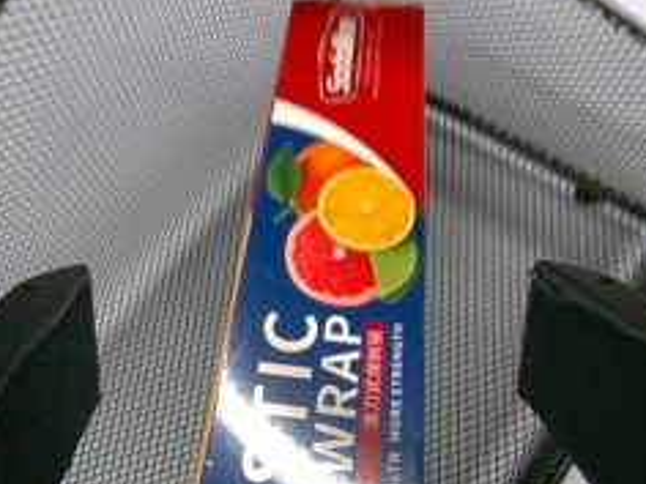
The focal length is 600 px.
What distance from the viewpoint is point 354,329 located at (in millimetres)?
156

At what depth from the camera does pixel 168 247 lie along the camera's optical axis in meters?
0.271

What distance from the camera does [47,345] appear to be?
7.5 cm

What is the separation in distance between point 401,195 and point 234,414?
83 millimetres

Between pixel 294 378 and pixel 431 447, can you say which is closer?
pixel 294 378

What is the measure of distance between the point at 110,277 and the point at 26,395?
0.677 ft

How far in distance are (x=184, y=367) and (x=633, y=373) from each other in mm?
198

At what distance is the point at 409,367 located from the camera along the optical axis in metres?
0.151

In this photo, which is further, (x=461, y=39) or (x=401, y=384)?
(x=461, y=39)

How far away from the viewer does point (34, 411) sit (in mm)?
71

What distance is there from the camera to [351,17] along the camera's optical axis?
23.1cm

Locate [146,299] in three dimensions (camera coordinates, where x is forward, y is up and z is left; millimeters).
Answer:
(260, -26, 79)

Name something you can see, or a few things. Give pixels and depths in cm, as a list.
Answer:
- box (338, 272): 16.5 cm

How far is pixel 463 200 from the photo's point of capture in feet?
0.901

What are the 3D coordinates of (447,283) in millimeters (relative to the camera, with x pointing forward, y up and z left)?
(260, -18, -52)

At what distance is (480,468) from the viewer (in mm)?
228

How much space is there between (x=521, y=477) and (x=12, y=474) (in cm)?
18.1

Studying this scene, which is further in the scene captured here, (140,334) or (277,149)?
(140,334)
